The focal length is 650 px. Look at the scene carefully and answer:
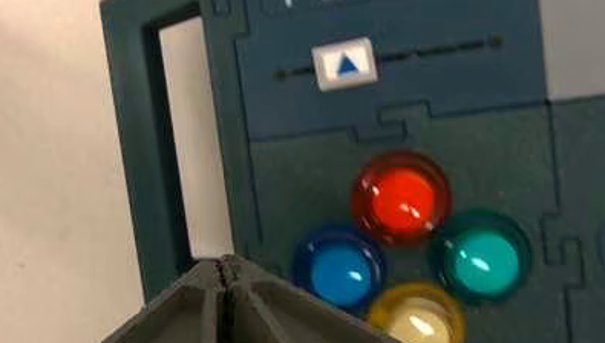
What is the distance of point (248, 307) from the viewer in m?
0.111

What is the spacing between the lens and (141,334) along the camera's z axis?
93 millimetres

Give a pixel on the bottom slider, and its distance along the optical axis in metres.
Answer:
(346, 63), 0.213 metres

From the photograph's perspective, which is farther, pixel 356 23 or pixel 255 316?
pixel 356 23

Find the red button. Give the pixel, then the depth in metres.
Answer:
[402,198], 0.225 metres

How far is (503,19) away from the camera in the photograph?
226 mm

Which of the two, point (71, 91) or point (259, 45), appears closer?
point (259, 45)

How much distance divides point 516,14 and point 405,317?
0.107m

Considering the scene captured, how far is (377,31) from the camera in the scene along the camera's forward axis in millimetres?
227

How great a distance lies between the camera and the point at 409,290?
9.28 inches

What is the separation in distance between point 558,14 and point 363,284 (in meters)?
0.108

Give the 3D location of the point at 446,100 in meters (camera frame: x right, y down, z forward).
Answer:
(0.047, -0.024, 0.229)

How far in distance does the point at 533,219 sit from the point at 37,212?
0.233m

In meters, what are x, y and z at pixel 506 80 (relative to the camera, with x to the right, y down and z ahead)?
(0.065, -0.030, 0.228)

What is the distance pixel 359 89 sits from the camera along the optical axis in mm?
229

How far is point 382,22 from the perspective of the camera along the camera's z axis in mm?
226

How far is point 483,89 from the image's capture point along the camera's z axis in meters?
0.229

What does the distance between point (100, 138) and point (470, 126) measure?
0.594 ft
